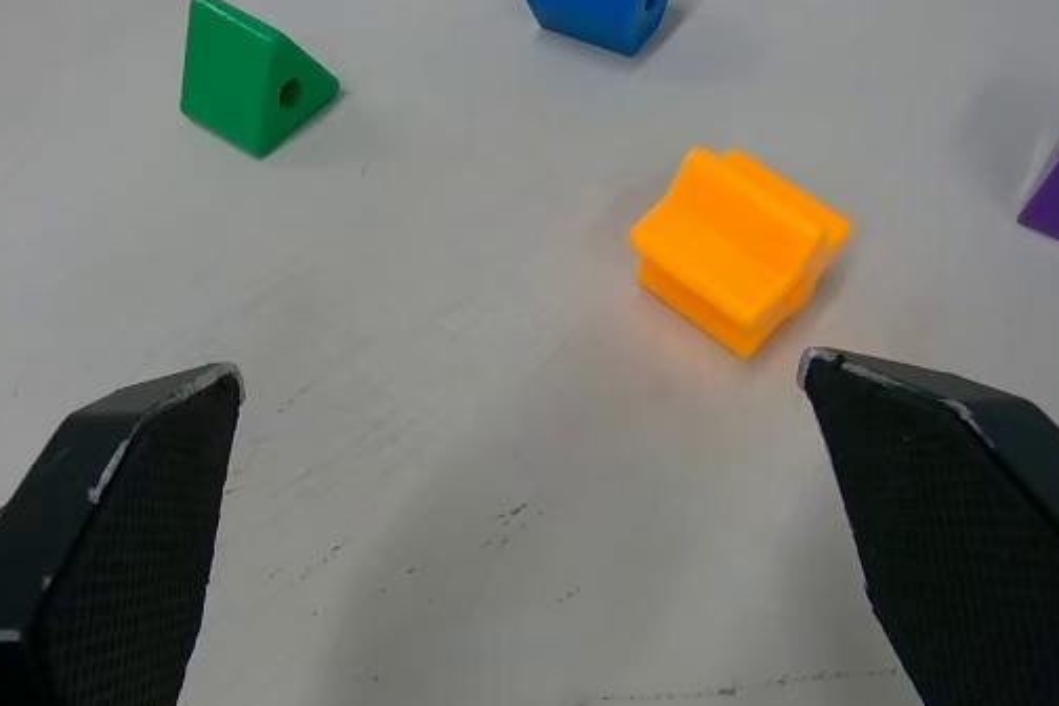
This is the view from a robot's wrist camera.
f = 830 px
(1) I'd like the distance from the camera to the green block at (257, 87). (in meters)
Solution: It's 0.190 m away.
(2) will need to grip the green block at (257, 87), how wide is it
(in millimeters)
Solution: roughly 33 mm
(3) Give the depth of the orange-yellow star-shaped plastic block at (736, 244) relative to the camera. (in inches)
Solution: Around 6.0 in.
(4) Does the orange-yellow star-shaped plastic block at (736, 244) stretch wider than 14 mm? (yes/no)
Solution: Yes
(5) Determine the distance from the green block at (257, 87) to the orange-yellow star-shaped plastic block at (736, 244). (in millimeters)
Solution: Estimated: 112 mm.
